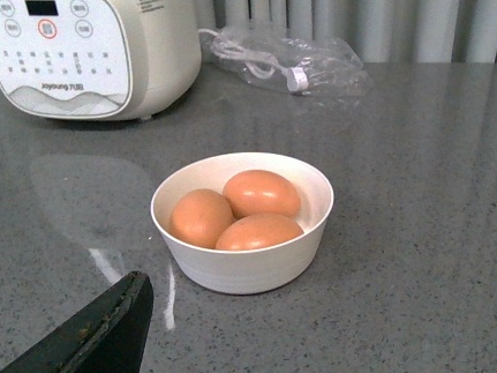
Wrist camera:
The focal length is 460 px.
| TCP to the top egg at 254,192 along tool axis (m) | 0.193 |
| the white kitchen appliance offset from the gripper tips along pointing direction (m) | 0.365 |
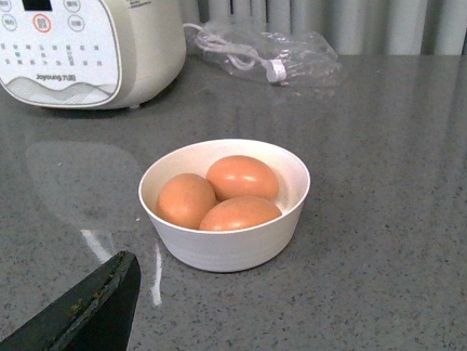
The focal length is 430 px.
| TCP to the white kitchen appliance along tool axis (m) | 0.366 |
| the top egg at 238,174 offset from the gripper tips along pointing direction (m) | 0.195 |
